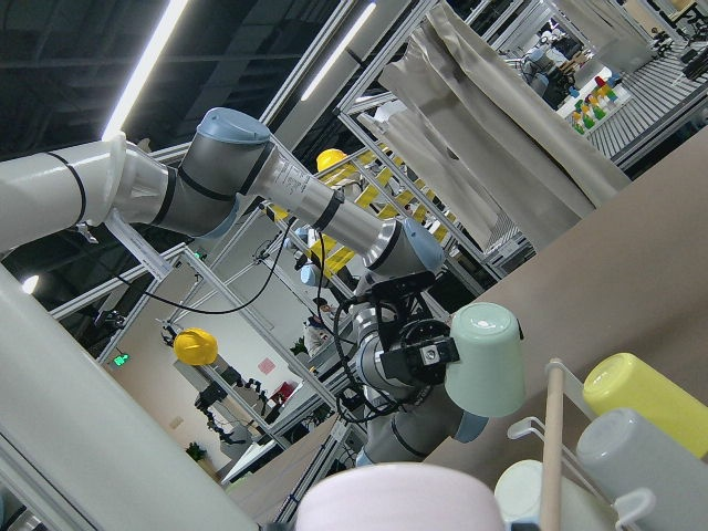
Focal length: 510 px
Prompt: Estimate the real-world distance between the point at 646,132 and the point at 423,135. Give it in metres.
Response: 1.064

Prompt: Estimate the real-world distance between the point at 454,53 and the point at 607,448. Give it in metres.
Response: 1.792

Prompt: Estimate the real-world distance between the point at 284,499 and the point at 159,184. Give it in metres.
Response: 1.228

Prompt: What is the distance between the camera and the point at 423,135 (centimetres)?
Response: 262.4

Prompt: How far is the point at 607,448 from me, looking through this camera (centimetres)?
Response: 36.5

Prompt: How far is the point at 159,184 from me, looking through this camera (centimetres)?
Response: 90.9

